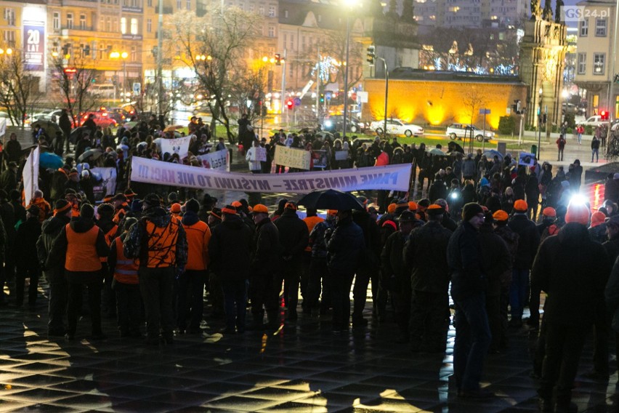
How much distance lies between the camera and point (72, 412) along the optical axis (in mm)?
9281

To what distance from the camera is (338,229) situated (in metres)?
13.1

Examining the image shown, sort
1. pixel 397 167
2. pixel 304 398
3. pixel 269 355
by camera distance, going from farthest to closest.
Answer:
pixel 397 167, pixel 269 355, pixel 304 398

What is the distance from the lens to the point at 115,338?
12.6m

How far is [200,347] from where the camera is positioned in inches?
477

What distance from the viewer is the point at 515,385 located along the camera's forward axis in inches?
409

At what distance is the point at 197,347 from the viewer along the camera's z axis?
12156 millimetres

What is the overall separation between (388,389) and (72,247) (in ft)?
14.0

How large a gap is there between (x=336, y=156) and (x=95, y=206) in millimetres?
14410

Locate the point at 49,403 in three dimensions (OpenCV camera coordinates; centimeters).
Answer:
(-230, 175, 954)

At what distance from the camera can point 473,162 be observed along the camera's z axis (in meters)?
33.1

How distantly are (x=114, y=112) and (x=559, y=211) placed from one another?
4902 cm

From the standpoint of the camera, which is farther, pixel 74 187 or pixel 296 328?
pixel 74 187

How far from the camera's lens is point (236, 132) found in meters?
52.2

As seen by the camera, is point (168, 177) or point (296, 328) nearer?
point (296, 328)

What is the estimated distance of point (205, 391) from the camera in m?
10.1

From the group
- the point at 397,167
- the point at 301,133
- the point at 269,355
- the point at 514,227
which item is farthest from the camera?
the point at 301,133

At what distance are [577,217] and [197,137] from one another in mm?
25290

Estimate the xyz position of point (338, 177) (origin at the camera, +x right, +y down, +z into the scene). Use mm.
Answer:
(495, -495, 18125)

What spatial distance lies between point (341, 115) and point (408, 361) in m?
66.0

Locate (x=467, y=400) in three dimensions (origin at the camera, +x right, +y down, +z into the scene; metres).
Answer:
(1.43, 1.75, 9.73)

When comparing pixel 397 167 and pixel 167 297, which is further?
pixel 397 167

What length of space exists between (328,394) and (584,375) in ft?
8.92
